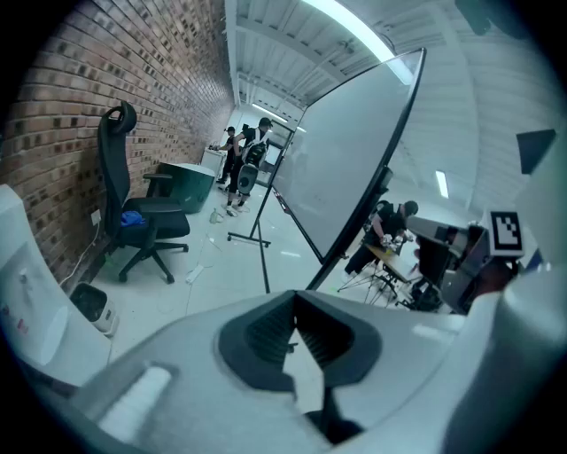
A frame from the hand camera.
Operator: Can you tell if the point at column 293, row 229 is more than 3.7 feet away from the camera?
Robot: Yes.
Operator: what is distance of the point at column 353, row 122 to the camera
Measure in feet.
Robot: 1.3 feet.
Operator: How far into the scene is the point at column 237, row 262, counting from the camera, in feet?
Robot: 4.1 feet.
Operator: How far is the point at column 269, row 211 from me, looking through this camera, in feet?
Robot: 9.3 feet.
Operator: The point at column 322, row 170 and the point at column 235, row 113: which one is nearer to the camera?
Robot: The point at column 322, row 170.
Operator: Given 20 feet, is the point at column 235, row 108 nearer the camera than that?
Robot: Yes.
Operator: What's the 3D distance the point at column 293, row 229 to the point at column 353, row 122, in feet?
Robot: 7.3 feet.
